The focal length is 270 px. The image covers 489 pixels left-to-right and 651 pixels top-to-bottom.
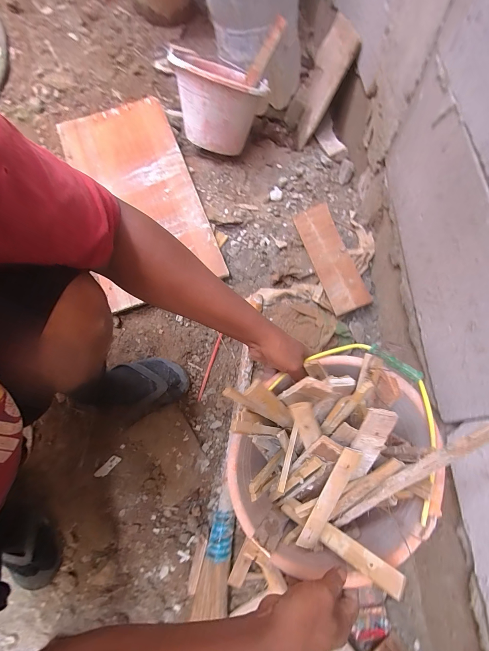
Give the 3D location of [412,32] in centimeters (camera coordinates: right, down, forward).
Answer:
(33.2, -55.5, 58.2)

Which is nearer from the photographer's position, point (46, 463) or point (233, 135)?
point (46, 463)

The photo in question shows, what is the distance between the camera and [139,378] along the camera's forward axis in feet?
2.098

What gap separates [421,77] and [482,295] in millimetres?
450

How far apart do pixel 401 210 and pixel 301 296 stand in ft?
0.925

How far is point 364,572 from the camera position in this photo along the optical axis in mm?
284

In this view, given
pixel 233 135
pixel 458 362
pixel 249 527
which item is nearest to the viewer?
pixel 249 527

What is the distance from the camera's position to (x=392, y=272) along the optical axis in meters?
0.620

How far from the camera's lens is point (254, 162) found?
98.0cm

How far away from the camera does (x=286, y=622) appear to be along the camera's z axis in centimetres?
23.2

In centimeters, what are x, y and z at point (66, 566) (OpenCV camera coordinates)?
(-36.8, 51.0, 53.9)

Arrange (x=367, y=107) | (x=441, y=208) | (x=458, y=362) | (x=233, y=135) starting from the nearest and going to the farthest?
(x=458, y=362), (x=441, y=208), (x=367, y=107), (x=233, y=135)

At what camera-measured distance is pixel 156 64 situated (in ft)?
3.949

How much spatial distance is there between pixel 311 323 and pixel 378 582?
1.671 ft

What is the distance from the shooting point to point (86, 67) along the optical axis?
1163mm

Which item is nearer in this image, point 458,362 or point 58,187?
point 58,187

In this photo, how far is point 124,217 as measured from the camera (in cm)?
32.9

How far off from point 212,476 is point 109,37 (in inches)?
62.57

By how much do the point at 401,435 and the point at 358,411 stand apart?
0.118 m

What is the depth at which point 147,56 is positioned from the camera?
1.232m

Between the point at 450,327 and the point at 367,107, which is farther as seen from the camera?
the point at 367,107

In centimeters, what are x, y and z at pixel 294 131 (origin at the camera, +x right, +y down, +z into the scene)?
(19.2, -67.6, 107.1)

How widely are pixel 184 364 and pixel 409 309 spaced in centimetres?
53.1
